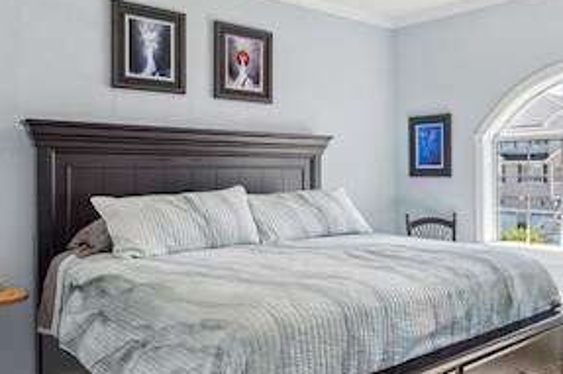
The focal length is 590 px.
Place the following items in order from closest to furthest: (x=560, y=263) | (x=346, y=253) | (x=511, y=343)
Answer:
(x=511, y=343) < (x=346, y=253) < (x=560, y=263)

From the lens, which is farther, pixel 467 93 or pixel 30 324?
pixel 467 93

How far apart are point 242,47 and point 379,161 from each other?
63.9 inches

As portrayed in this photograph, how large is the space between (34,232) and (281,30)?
2210mm

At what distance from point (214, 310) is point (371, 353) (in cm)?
58

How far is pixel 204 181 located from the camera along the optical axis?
4.00m

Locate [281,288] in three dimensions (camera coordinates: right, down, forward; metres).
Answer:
(0.01, 0.38, 2.20)

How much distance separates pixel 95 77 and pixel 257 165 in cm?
119

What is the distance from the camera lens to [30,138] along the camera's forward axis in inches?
136

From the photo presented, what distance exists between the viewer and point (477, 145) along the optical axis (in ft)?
14.6

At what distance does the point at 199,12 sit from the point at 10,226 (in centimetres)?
177

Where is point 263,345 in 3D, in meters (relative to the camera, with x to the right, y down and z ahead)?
(-0.04, 0.49, 1.85)

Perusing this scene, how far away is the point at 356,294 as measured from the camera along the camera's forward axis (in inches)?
84.7

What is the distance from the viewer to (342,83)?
15.9 ft

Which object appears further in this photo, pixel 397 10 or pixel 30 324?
pixel 397 10

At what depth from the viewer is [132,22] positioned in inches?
150

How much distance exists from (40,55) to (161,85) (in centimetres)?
70

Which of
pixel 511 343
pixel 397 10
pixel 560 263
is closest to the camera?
pixel 511 343

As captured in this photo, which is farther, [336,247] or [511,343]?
[336,247]

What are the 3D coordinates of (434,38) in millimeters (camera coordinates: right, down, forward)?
(1315, -1272, 4813)

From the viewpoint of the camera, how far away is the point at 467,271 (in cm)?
255

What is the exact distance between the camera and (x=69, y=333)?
2.92m

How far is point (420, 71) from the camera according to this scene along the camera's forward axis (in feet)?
16.2
